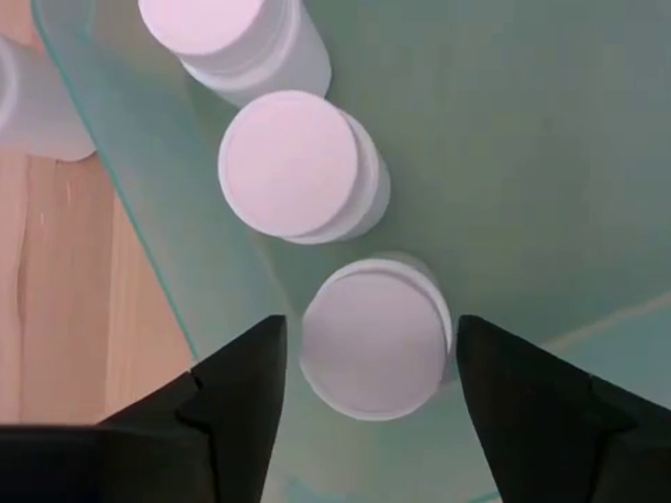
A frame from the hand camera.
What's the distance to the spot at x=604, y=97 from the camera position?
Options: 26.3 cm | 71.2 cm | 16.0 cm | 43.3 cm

16.0 cm

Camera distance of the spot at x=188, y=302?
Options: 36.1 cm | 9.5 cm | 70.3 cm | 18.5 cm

18.5 cm

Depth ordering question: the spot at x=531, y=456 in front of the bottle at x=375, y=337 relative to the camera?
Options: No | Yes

Yes

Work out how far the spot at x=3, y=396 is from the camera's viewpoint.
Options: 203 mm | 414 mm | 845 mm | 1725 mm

203 mm

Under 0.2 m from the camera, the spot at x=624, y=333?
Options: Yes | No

Yes

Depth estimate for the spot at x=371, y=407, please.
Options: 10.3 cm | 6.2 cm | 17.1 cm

10.3 cm

